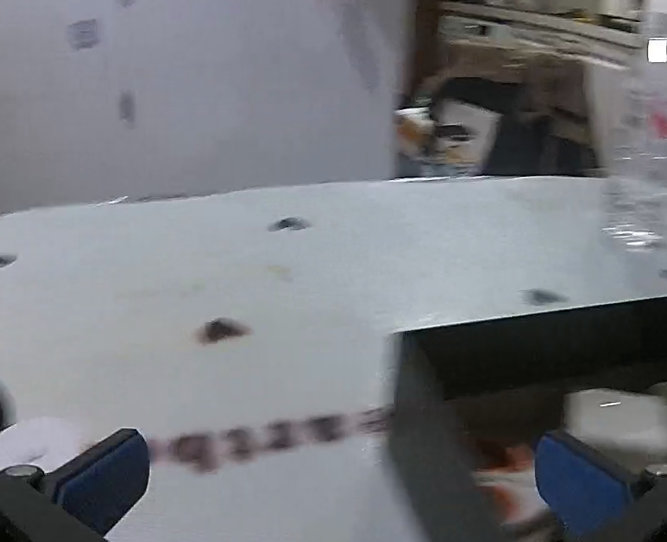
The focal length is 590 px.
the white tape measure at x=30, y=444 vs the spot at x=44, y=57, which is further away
That's the spot at x=44, y=57.
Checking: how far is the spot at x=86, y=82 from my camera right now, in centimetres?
It's 104.7 cm away.
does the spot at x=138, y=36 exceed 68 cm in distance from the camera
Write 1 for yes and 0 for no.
1
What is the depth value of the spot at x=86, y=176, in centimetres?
About 112.0 cm from the camera.
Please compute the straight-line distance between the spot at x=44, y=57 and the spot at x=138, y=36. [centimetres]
About 19.4 cm, straight-line.
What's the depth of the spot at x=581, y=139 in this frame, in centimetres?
Approximately 133.2 cm.
